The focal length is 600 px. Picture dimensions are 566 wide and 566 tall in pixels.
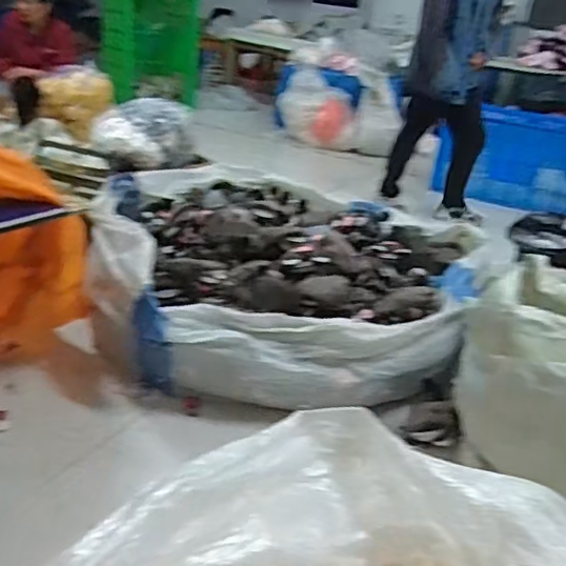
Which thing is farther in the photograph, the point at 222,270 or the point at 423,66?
the point at 423,66

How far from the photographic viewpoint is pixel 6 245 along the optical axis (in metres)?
1.68

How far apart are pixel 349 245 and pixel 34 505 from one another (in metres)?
1.13

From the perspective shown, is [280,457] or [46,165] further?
[46,165]

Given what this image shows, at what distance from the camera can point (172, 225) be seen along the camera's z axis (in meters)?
1.86

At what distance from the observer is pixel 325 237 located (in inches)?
72.41

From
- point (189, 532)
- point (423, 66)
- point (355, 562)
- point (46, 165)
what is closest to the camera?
point (189, 532)

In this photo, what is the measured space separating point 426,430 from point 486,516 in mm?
596

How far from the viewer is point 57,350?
67.57 inches

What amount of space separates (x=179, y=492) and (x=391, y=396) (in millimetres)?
892

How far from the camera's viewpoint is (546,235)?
72.21 inches

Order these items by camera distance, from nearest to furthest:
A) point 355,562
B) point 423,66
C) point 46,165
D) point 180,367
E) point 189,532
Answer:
point 189,532, point 355,562, point 180,367, point 46,165, point 423,66

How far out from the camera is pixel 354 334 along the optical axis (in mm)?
1598

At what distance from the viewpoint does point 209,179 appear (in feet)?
7.42

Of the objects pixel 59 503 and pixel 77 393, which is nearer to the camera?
pixel 59 503

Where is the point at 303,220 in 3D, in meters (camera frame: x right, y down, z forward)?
(0.077, -0.234, 2.242)

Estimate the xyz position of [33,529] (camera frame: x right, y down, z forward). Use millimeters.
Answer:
(-536, 529, 1284)

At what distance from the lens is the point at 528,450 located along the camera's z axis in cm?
127.9

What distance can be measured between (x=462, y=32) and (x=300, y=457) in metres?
2.32

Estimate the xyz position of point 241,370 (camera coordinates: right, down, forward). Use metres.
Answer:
(-0.105, 0.223, 1.519)

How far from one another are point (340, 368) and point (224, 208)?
68.1cm

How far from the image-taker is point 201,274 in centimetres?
158.4

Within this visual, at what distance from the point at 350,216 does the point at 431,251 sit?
34.3 cm
